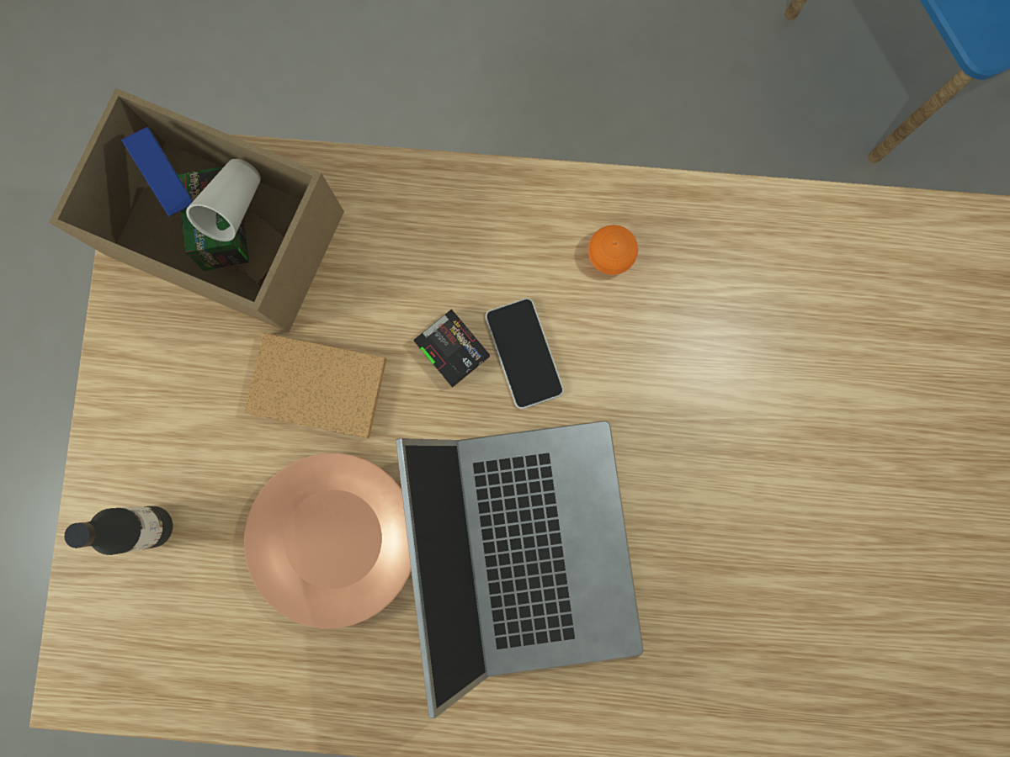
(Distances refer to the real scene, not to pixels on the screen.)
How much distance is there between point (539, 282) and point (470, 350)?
14.9 cm

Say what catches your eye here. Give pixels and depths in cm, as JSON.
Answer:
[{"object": "cup", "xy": [225, 199], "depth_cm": 119.7}, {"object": "plate", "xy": [328, 541], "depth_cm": 130.4}]

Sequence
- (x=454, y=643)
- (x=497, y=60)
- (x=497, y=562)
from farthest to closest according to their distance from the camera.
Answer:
(x=497, y=60), (x=497, y=562), (x=454, y=643)

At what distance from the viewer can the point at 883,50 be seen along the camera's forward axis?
6.782ft

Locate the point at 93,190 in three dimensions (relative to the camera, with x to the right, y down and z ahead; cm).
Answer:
(-56.1, -25.7, 124.3)

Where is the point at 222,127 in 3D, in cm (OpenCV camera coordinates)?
(-63.5, -56.5, 205.0)

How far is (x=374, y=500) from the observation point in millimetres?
1307

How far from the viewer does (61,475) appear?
195.9 cm

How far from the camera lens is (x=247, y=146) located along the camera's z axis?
1.20 meters

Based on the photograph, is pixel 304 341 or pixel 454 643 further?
pixel 304 341

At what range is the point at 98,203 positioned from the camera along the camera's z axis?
4.155 feet

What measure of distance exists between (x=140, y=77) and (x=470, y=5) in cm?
76.6

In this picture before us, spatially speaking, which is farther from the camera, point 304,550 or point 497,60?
point 497,60

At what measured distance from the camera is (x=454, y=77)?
2.06 metres

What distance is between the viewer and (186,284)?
1251 millimetres

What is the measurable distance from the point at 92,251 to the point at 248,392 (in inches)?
36.25

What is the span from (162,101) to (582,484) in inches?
55.01

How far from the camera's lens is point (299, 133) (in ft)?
6.72
